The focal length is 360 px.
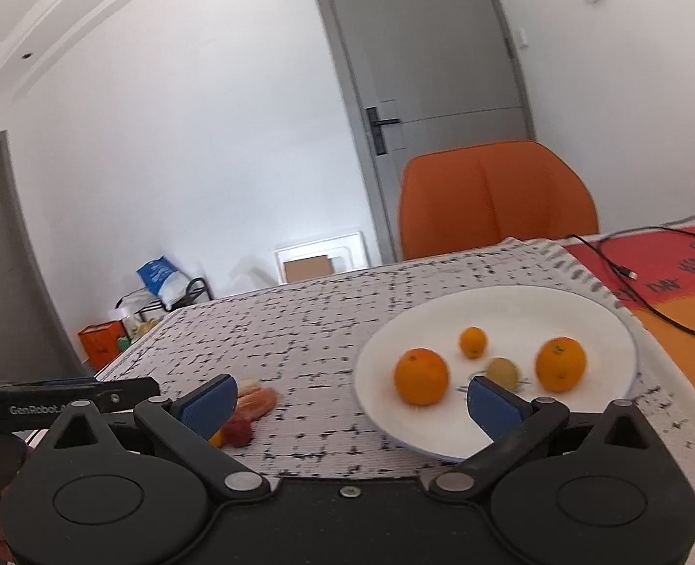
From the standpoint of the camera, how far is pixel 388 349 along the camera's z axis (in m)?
0.289

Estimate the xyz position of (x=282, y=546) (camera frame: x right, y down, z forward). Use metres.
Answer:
(-0.009, 0.038, 0.041)

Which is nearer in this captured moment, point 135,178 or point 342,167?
point 342,167

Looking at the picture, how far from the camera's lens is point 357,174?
5.591 feet

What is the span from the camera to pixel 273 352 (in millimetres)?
383

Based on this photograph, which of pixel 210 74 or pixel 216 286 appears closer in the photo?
pixel 210 74

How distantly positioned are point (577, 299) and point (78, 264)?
2.845m

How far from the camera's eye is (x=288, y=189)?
5.838 ft

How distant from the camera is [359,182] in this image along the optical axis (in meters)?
1.717

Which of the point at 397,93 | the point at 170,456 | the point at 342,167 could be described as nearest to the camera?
the point at 170,456

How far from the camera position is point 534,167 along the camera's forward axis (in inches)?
29.23

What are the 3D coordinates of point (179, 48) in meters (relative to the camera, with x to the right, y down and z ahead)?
(-0.941, -1.317, 1.543)

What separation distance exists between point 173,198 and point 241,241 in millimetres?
498

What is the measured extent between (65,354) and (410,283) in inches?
113.02

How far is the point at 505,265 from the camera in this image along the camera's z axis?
0.442 meters

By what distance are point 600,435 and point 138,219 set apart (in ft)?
7.685

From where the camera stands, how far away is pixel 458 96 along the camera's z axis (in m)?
1.499

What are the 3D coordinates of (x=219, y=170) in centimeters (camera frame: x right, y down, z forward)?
(-68.2, -60.2, 178.7)

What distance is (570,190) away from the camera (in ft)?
2.270

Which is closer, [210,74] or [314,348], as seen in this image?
[314,348]

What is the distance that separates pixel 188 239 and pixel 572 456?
214.4cm

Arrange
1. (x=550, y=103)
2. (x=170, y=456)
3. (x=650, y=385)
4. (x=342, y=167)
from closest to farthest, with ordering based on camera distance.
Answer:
(x=170, y=456) < (x=650, y=385) < (x=550, y=103) < (x=342, y=167)

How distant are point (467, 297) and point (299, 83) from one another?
1.635 metres
